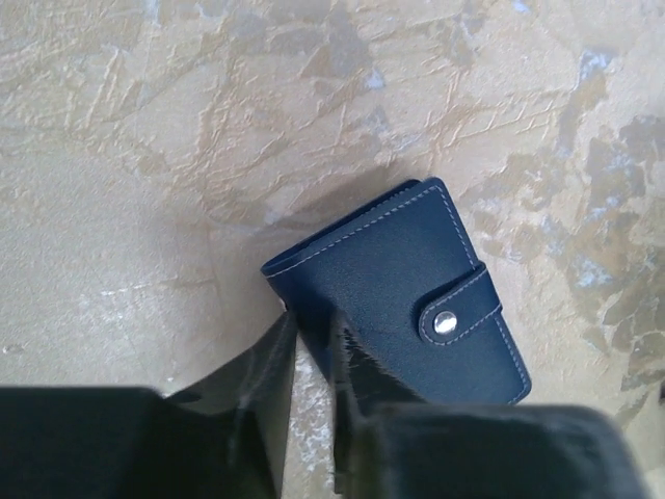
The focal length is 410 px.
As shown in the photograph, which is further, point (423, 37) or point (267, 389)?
point (423, 37)

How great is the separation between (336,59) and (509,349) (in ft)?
0.455

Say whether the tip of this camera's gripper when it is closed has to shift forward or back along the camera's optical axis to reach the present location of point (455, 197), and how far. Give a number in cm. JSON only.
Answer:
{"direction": "forward", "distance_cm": 2.9}

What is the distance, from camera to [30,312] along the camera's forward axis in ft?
0.451

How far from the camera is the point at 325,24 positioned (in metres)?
0.154

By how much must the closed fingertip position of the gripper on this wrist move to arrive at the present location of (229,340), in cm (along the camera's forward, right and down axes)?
(0.9, -3.4, 0.9)

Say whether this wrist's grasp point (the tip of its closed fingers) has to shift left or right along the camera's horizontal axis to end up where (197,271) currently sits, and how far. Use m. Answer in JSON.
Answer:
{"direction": "left", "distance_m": 0.044}

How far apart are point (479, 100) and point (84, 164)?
15.8 cm

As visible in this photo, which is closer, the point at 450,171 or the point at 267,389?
the point at 267,389

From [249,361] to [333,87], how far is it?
111 mm

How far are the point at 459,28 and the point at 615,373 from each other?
195 millimetres

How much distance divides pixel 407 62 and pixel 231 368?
0.451ft

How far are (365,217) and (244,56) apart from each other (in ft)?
0.242

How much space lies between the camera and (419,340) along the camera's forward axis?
15.8cm

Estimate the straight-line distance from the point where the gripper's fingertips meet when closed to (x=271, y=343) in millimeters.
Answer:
42

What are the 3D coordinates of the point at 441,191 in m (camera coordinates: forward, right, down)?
(0.155, 0.040, -0.023)

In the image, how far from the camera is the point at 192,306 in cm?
15.2

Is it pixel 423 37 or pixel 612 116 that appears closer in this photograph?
pixel 423 37

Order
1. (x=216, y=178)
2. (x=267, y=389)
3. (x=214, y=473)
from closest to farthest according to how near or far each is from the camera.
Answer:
(x=214, y=473)
(x=267, y=389)
(x=216, y=178)

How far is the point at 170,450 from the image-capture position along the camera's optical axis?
0.127ft

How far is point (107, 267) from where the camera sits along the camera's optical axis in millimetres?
142

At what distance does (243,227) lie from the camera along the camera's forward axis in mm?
154

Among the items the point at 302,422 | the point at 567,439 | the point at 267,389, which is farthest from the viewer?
the point at 302,422

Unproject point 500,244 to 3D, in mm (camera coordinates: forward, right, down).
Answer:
(187, 75, -4)

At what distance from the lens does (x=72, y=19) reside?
13.1 centimetres

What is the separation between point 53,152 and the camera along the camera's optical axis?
0.439 feet

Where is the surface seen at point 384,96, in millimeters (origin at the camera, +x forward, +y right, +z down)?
(163, 19, -63)
